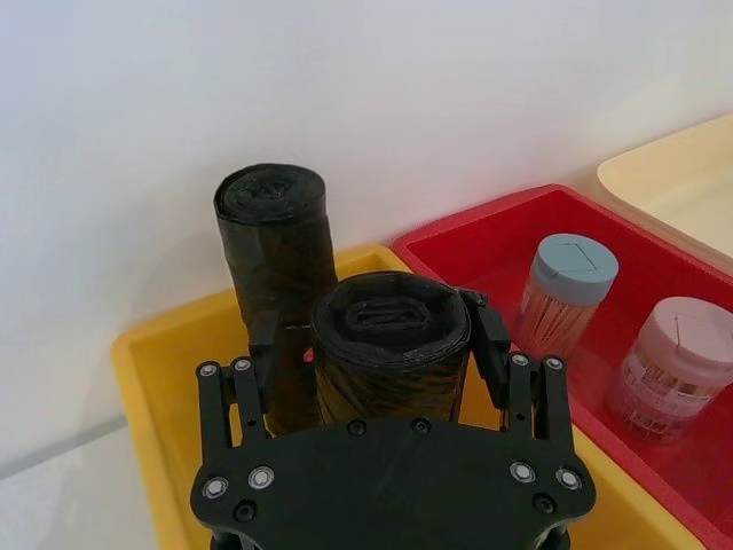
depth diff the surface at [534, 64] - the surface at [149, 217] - 0.100 meters
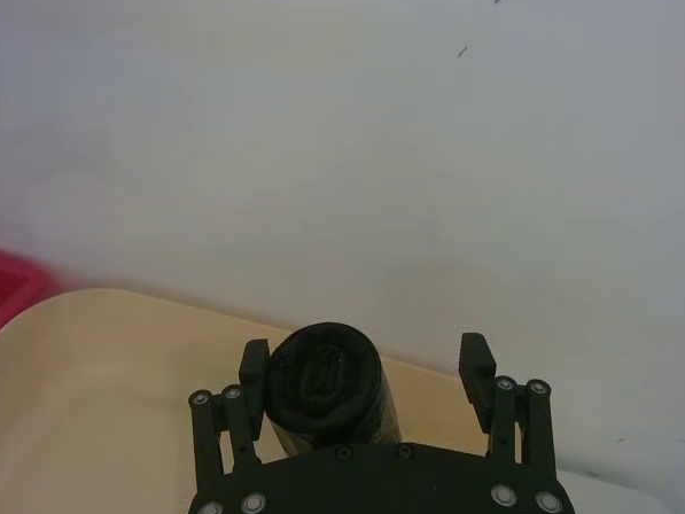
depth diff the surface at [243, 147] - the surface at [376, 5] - 0.056 meters
